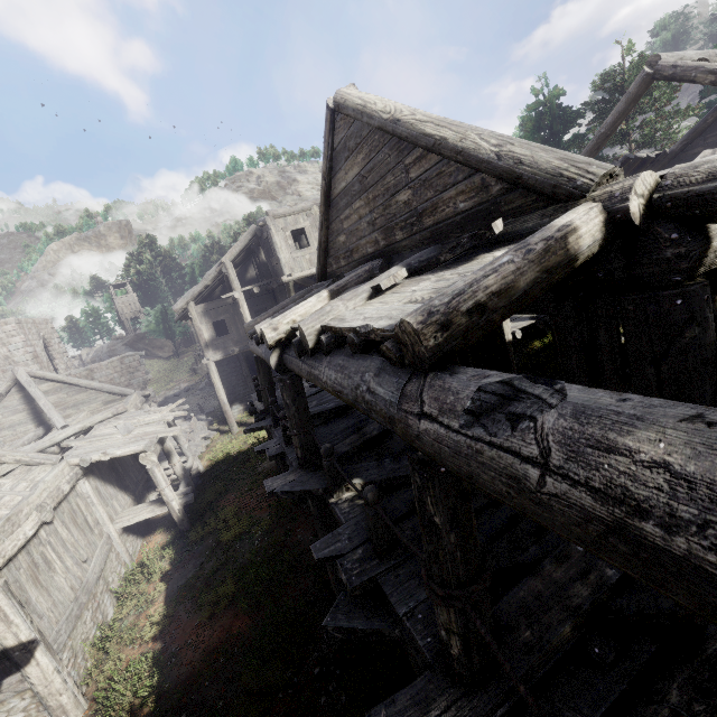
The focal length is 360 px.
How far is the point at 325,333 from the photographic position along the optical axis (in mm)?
4141

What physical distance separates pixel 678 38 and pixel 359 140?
370ft

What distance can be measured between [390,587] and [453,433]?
2.66m

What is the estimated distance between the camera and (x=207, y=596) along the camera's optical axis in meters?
9.30

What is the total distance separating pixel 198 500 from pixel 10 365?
19969 millimetres

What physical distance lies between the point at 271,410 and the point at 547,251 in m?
7.72

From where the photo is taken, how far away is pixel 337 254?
29.5 feet

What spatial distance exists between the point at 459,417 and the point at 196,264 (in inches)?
3130

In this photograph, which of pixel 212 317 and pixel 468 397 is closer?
pixel 468 397

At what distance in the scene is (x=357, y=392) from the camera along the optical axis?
3.13 meters

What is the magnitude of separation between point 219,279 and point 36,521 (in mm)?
15183

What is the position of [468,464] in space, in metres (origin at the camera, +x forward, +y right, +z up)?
(1.75, 0.54, -0.52)

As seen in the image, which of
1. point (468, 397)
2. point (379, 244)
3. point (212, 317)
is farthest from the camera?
point (212, 317)

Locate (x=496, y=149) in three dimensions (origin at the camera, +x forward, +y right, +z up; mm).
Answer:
(3795, 1465, 2212)

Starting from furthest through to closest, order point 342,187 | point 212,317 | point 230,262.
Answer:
point 212,317
point 230,262
point 342,187

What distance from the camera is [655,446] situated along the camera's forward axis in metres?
1.07

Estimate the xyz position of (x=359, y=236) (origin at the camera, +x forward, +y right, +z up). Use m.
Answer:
(7.53, 0.01, 2.55)

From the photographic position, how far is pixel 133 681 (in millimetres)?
8258

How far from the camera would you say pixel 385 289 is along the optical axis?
4.68m

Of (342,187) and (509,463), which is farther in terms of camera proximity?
(342,187)

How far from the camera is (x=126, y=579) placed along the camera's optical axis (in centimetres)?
1224

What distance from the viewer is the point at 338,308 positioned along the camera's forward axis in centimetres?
450

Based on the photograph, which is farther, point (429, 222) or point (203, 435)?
point (203, 435)
